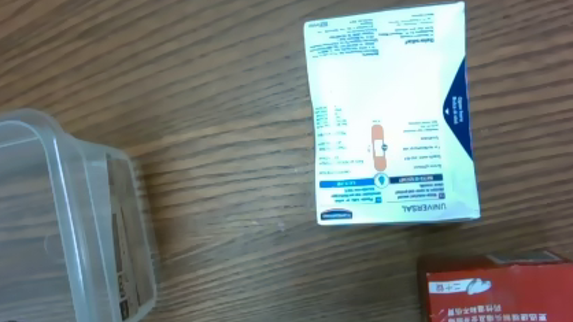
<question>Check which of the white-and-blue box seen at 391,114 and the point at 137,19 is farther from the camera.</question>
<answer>The point at 137,19</answer>
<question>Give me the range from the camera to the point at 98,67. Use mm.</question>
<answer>294 millimeters</answer>
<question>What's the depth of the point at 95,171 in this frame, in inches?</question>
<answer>8.7 inches</answer>
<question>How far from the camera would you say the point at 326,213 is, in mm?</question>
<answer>233 millimeters</answer>
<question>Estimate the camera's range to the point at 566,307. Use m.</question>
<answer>0.229 meters</answer>
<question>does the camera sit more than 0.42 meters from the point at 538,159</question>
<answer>No</answer>
